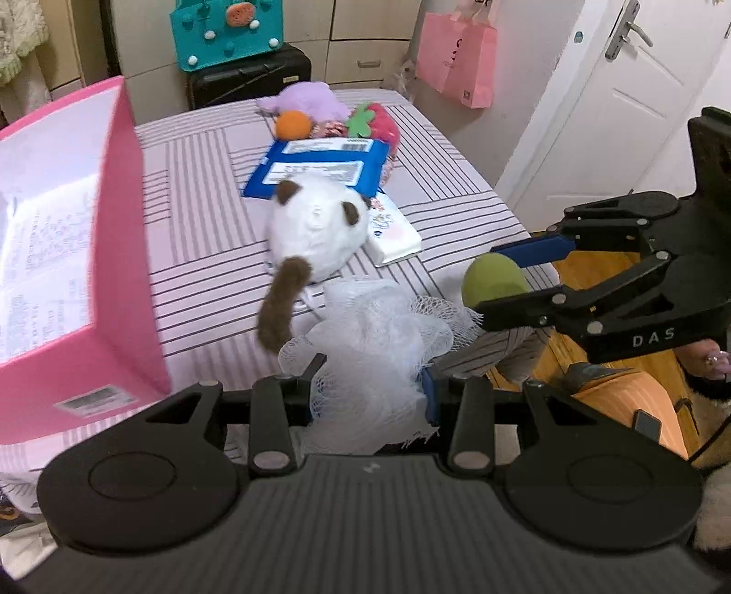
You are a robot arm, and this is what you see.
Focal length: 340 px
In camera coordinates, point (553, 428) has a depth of 6.7 centimeters.
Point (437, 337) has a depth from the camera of 15.0 centimeters.
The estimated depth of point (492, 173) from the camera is 98.7 centimeters.
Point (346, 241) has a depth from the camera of 22.4 centimeters.
